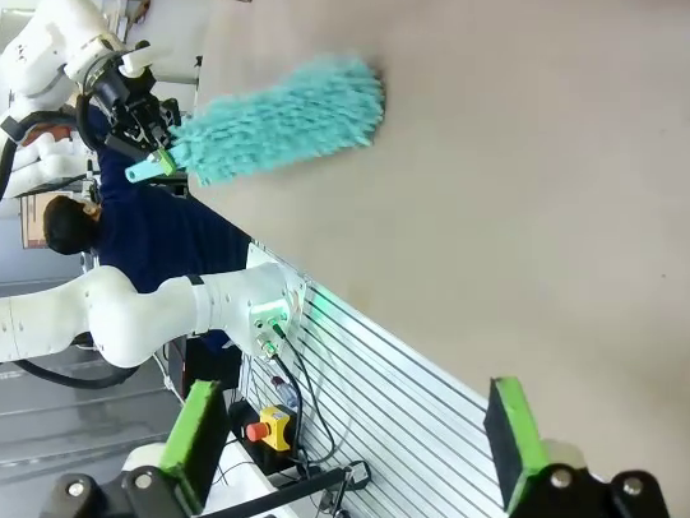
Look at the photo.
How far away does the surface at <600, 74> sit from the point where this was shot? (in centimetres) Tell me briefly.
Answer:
The distance from the camera to the surface at <600, 74> is 30 cm.
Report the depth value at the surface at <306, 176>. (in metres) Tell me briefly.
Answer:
The range from the camera to the surface at <306, 176> is 0.60 m.
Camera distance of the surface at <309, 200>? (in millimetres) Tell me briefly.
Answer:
The surface at <309, 200> lies at roughly 596 mm from the camera.
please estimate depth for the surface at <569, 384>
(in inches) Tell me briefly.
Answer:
The range from the camera to the surface at <569, 384> is 13 in.
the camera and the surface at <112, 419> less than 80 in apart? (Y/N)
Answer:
N.
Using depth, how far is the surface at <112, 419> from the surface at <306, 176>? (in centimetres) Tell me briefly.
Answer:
The surface at <306, 176> lies at a distance from the surface at <112, 419> of about 330 cm.
